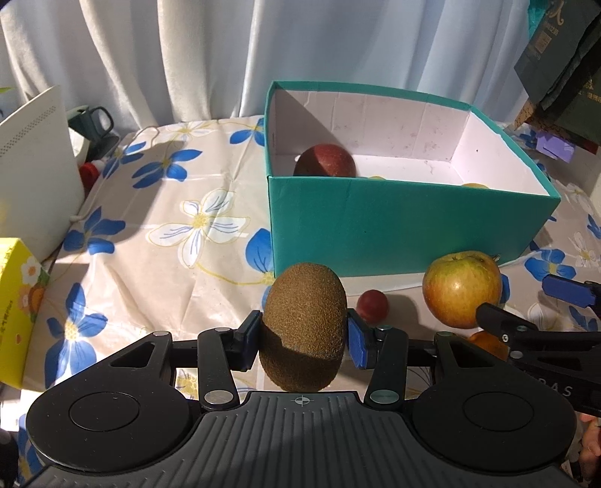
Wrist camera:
* **sensor-to-surface at (261, 228) distance (centimeters):** 28.6
* **the surface at (217, 70) depth value (centimeters):** 37.6
* **camera-nearest of the surface at (251, 150) and the surface at (268, 305):** surface at (268, 305)
* **the surface at (160, 142) depth value (centimeters):** 40.0
